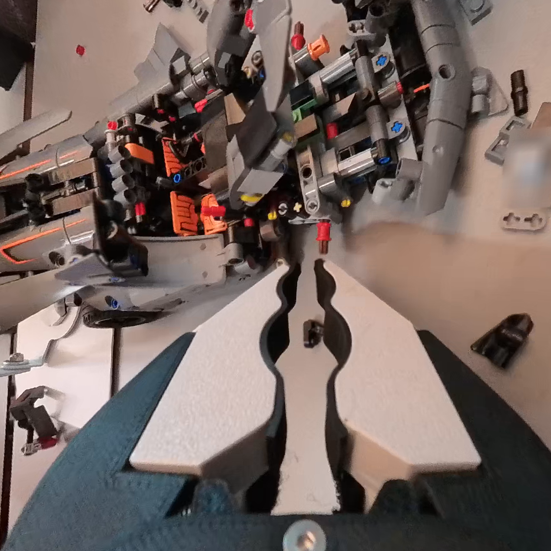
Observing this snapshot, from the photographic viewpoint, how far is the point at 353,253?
172 millimetres

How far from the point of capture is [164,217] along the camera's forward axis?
0.195 m

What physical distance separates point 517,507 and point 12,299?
0.234m

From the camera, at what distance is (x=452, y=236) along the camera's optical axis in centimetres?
14.6

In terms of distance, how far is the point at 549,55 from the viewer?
131mm

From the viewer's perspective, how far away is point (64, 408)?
1.041ft

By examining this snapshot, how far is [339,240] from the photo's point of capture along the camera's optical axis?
178 mm

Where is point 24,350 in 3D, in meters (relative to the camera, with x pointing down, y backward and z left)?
(0.077, -0.368, 0.243)

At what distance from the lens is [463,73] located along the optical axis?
0.453 ft

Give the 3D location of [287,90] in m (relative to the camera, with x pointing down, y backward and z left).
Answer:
(-0.052, -0.105, -0.005)

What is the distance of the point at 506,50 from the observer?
0.462ft

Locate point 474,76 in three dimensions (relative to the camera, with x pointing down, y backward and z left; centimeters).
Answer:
(-8.1, -14.3, -8.3)

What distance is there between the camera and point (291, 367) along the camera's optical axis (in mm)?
187
